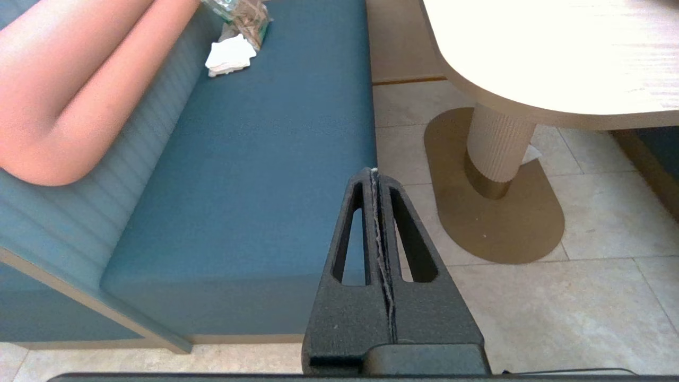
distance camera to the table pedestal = 1.134 m.
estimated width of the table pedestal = 0.400 m.
